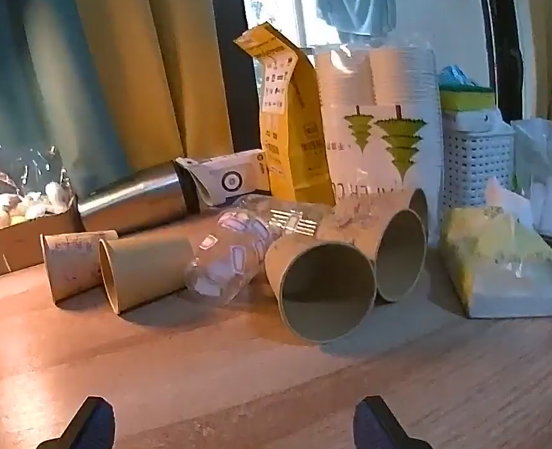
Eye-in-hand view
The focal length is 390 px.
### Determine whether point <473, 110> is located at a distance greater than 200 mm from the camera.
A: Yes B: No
A

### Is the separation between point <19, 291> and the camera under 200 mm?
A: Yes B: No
B

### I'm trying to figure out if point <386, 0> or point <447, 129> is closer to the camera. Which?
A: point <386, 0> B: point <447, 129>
B

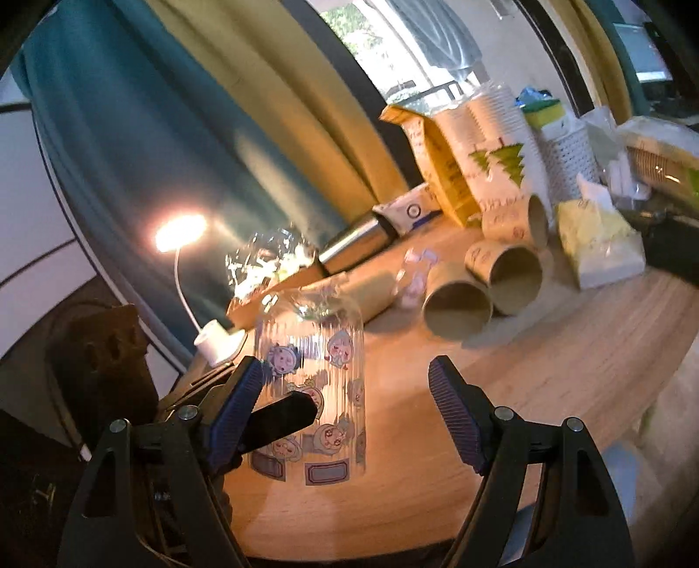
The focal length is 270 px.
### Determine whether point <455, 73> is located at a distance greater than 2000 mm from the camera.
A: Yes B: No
B

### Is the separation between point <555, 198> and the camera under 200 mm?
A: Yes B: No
B

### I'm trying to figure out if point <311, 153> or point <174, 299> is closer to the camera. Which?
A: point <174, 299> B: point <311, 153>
B

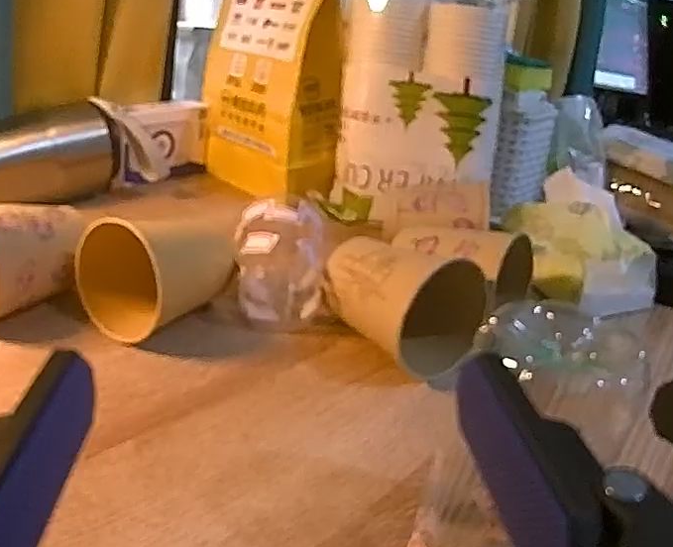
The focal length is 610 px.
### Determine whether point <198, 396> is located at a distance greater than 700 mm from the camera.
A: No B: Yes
A

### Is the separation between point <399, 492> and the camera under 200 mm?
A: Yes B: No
B

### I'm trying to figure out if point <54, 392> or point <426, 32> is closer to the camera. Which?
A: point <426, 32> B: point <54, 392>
B

